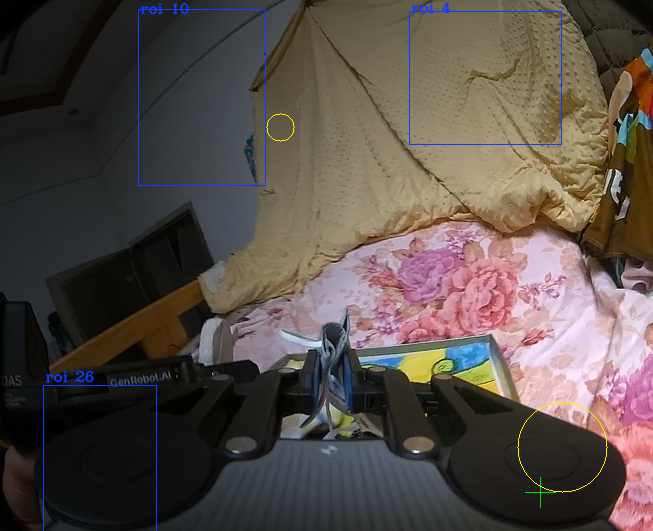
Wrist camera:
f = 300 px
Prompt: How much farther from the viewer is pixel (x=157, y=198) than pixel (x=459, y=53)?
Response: 996 millimetres

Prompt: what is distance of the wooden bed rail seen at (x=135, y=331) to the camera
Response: 569 millimetres

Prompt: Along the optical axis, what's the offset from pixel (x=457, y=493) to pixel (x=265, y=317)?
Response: 606 millimetres

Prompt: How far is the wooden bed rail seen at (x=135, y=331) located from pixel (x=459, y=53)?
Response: 1150 millimetres

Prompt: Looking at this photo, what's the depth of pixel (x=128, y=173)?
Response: 1705 millimetres

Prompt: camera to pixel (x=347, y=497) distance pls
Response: 42 millimetres

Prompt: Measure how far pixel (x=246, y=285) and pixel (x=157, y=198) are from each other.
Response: 1366 millimetres

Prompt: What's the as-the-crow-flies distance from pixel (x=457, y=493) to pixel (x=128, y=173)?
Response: 2363 millimetres

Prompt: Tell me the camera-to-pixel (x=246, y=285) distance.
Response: 766 millimetres

